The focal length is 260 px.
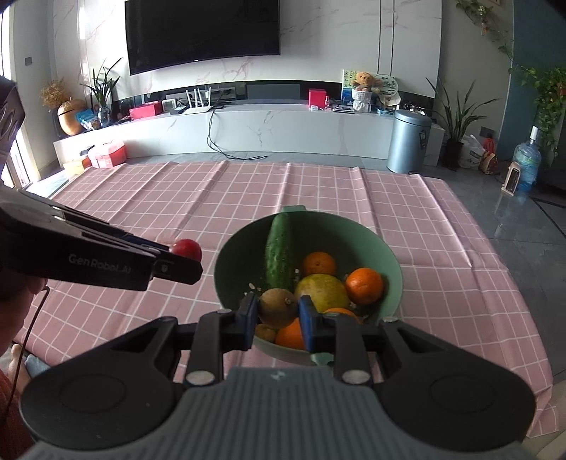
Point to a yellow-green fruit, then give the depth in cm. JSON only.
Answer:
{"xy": [322, 293], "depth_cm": 25.8}

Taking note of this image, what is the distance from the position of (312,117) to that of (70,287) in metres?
1.64

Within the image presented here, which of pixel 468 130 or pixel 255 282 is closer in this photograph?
pixel 255 282

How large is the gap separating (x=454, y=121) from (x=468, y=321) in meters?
1.98

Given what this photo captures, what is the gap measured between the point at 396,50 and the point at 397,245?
5.904ft

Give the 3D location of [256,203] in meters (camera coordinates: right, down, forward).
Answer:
(-0.045, -0.067, 0.505)

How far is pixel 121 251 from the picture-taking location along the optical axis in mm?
100

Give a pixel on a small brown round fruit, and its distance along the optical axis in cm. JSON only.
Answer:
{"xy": [277, 307], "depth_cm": 13.2}

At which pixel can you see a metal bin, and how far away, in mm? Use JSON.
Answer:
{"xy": [407, 139], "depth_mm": 1377}

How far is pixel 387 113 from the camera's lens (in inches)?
63.15

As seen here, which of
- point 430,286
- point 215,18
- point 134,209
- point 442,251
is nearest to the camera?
point 430,286

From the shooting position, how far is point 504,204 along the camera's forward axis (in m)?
1.32

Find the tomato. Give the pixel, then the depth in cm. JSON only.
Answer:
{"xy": [185, 248], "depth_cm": 18.4}

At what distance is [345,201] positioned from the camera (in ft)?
1.67

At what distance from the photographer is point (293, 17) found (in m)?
1.34

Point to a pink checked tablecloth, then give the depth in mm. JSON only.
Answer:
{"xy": [177, 198], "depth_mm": 529}

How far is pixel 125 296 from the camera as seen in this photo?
12.82 inches

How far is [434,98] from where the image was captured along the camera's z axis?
1571 mm

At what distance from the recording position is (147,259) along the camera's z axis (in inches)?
4.48

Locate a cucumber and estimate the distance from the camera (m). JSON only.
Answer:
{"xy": [279, 256], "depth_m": 0.292}

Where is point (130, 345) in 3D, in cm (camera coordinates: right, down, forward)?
(-4.8, 3.4, 7.1)

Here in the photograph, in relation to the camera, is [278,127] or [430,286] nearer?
[430,286]

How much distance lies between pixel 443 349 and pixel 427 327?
268mm
